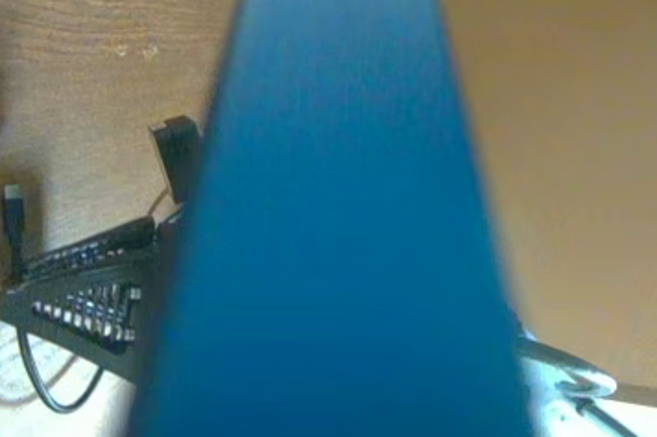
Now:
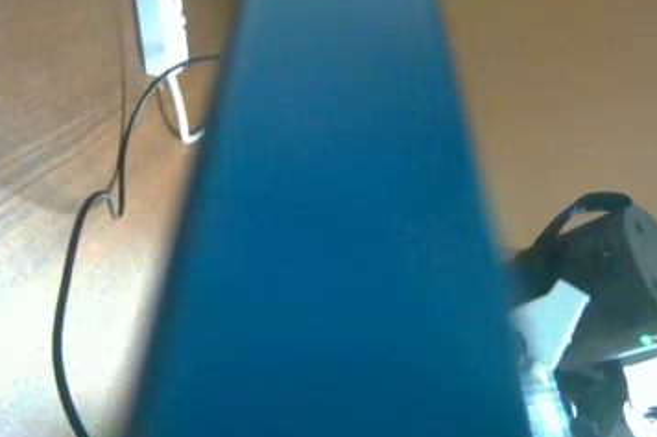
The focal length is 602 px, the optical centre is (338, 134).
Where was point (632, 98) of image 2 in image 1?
out of view
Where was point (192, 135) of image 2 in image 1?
hidden
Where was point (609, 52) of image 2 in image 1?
out of view
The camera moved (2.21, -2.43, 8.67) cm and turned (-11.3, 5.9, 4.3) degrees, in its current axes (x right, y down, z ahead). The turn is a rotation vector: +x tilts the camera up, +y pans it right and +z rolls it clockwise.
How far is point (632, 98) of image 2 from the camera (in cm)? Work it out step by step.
In image 1: out of view, so can't triangulate
Depth ~ 90.9 cm
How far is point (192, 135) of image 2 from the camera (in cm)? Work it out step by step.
In image 1: hidden, so can't triangulate
Depth ~ 69.5 cm
